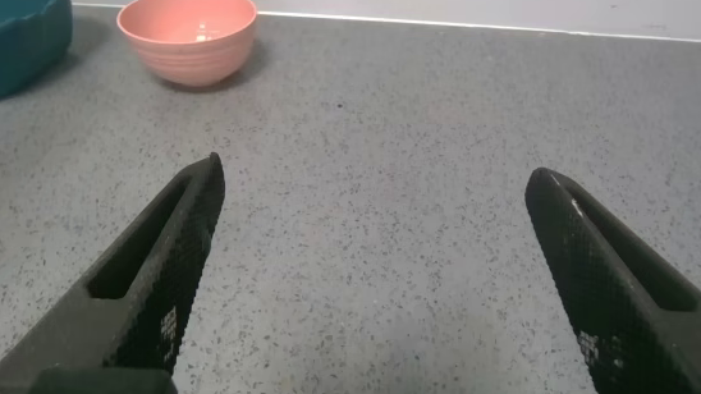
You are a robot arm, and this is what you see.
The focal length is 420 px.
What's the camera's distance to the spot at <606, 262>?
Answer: 8.2 cm from the camera.
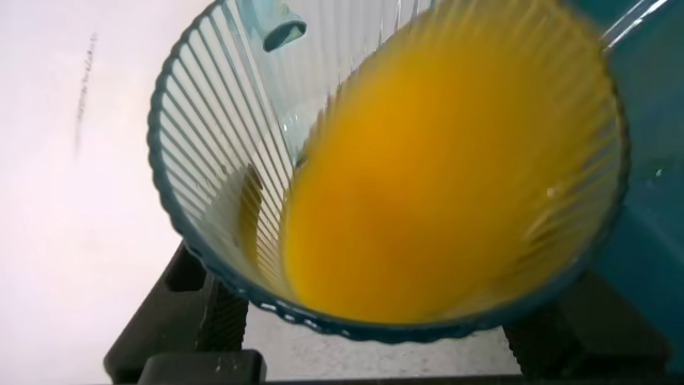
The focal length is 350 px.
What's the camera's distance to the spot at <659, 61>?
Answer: 16.9 cm from the camera.
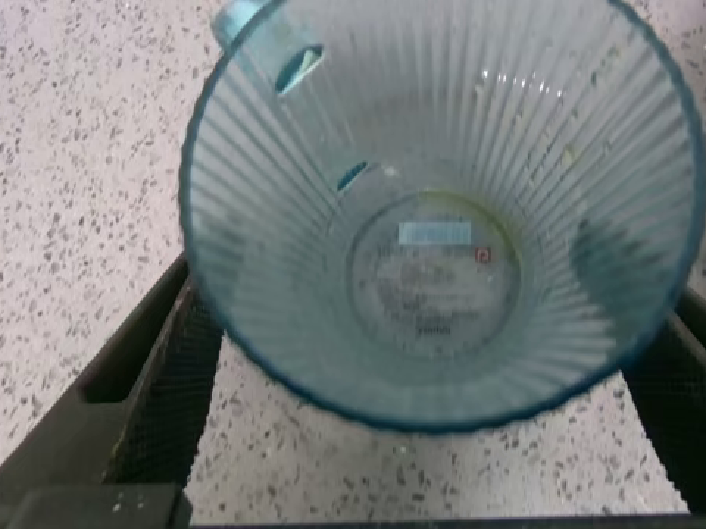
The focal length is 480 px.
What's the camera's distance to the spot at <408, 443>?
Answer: 16.9 cm from the camera.
